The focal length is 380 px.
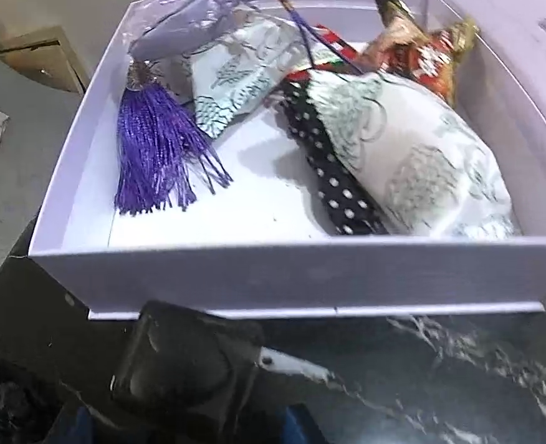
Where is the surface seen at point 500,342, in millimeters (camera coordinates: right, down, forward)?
(119, 52, 163)

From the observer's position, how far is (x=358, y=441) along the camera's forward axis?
0.14 metres

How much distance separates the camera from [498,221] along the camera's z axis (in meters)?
0.15

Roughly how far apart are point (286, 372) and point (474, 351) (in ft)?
0.31

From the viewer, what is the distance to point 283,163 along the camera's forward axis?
0.23 m

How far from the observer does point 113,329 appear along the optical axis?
0.16 meters

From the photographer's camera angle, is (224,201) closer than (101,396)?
No

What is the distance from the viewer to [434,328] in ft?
0.55

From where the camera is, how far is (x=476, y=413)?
0.465ft

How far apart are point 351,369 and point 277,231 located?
0.08 metres

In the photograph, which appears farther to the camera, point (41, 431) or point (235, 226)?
point (235, 226)

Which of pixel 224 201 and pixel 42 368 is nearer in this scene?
pixel 42 368

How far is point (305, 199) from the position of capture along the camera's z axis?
0.689 feet

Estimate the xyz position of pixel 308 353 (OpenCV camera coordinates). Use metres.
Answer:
(0.017, 0.056, 0.160)

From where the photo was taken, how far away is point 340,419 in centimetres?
14.1

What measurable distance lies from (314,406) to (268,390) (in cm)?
2.1

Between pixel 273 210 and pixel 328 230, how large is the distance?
31mm
